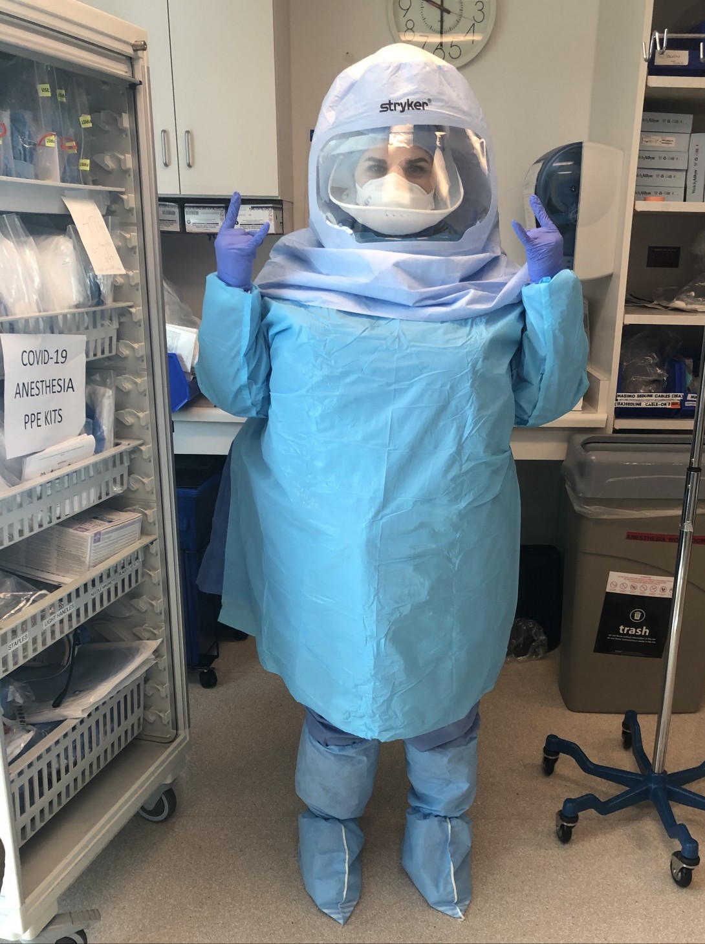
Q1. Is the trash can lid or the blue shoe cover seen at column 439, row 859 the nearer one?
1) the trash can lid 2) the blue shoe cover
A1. 2)

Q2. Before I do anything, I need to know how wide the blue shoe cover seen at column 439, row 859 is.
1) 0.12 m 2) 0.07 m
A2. 1)

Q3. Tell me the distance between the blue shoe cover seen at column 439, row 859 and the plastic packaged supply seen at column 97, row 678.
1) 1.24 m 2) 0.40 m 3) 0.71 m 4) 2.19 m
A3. 3)

